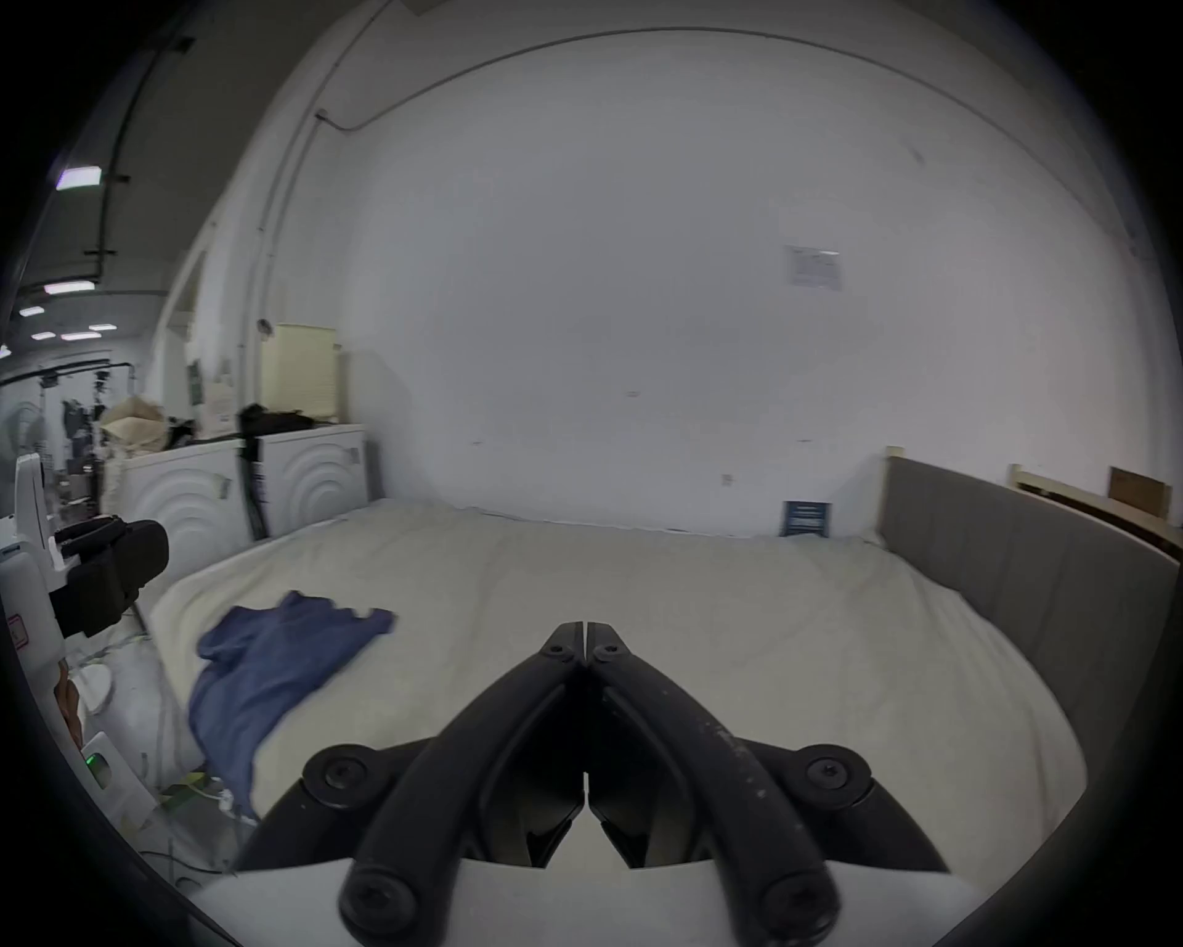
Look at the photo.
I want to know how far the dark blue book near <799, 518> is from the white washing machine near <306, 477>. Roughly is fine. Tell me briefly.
Roughly 190 cm in a straight line.
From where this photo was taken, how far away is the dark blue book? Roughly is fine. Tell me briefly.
Depth: 110 cm.
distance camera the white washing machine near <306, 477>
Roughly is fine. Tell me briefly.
Depth: 111 cm.
